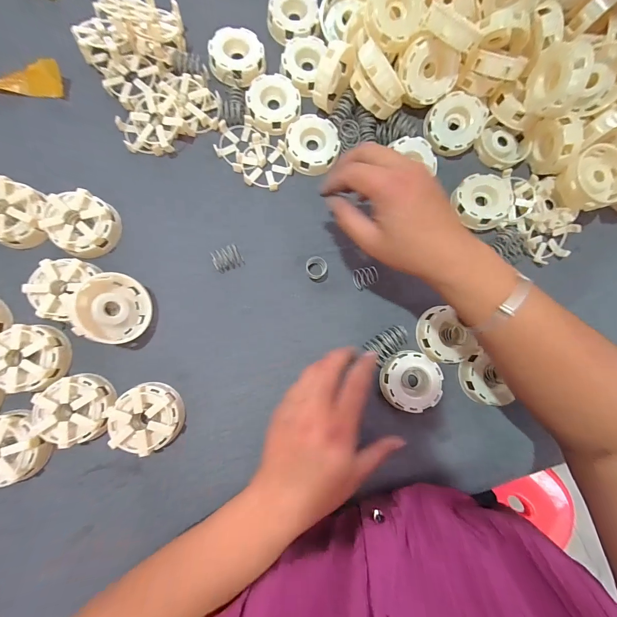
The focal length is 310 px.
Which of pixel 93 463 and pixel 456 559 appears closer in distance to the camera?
pixel 456 559

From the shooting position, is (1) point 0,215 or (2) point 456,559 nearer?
(2) point 456,559

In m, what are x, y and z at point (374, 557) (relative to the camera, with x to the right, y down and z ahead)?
(0.048, 0.181, 0.224)

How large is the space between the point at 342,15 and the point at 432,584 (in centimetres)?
57.9

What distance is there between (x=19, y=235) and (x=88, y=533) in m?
0.310

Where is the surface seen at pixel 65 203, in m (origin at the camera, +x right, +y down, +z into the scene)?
(-0.252, -0.109, 0.320)

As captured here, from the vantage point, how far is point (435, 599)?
21.1cm

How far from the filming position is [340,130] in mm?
369

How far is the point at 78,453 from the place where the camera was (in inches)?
12.51

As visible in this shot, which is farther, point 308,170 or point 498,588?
point 308,170

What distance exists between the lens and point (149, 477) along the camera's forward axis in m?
0.312

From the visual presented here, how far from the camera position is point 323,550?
9.98 inches

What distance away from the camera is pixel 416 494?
30.0cm

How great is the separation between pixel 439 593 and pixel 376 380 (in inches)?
7.10

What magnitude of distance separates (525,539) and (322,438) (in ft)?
0.578

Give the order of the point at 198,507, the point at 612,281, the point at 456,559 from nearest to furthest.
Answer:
the point at 456,559
the point at 198,507
the point at 612,281

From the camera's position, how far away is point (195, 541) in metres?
0.261

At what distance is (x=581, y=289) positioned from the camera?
0.416 m

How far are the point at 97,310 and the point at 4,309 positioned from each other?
118 mm

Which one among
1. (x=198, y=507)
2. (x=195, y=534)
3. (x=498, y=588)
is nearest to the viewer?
(x=498, y=588)

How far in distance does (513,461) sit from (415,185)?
1.091ft

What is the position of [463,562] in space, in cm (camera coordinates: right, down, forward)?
(11.5, 18.8, 22.8)

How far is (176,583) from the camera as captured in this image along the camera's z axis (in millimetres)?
246
